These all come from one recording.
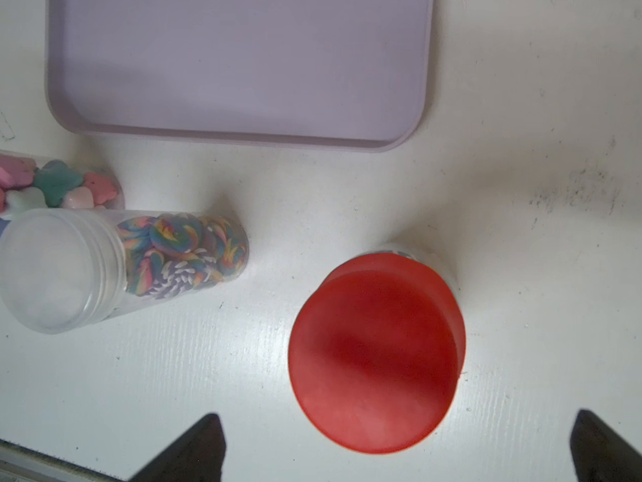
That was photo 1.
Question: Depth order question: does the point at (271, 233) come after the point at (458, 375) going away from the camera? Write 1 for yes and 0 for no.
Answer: 1

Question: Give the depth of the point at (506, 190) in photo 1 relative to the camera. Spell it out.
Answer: Two hundred seventeen millimetres

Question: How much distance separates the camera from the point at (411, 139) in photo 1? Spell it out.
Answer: Two hundred thirty-eight millimetres

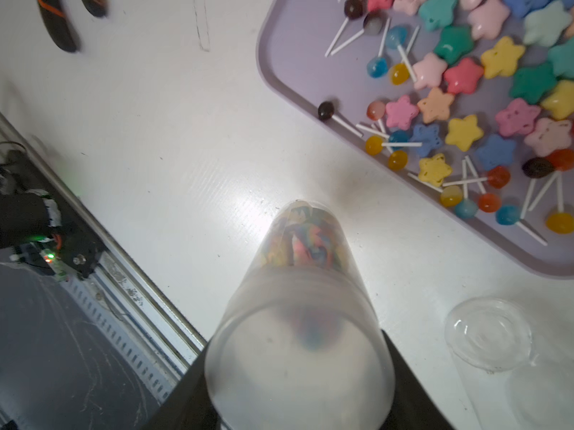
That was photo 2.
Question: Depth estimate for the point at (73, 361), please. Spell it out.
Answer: Three hundred seventy-nine millimetres

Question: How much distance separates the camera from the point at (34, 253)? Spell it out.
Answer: Three hundred thirty-eight millimetres

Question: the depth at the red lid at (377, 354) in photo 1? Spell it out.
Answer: One hundred twenty-four millimetres

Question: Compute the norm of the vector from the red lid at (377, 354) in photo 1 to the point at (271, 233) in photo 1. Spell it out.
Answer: One hundred seventy-two millimetres

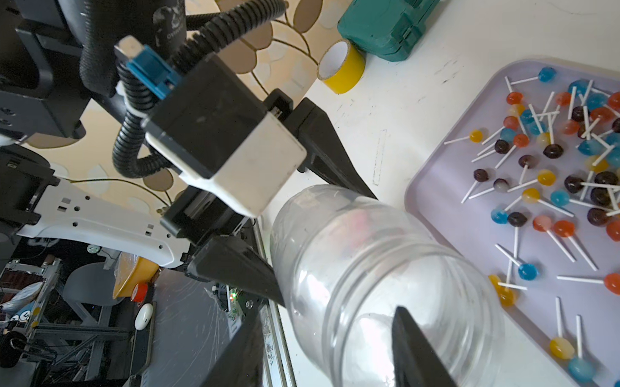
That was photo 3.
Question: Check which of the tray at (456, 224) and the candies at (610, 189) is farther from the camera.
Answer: The tray

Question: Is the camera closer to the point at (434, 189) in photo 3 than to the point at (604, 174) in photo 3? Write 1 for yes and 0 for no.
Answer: 0

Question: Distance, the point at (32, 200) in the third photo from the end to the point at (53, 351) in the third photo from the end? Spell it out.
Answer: One hundred fifty-four millimetres

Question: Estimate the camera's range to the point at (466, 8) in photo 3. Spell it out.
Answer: Three hundred ninety-eight millimetres

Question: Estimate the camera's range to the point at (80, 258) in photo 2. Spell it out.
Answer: Three hundred seventeen millimetres

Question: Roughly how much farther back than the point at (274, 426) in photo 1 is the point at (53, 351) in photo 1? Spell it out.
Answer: Seventy millimetres

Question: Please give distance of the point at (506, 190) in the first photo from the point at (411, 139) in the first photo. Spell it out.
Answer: Seventy-six millimetres

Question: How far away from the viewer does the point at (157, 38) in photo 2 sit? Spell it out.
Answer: Two hundred forty-one millimetres

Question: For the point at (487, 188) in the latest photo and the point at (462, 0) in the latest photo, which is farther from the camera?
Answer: The point at (462, 0) in the latest photo

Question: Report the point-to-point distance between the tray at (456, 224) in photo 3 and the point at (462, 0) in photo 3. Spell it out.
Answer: Three hundred twenty-eight millimetres

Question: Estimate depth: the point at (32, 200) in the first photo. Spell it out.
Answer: Two hundred sixty-eight millimetres

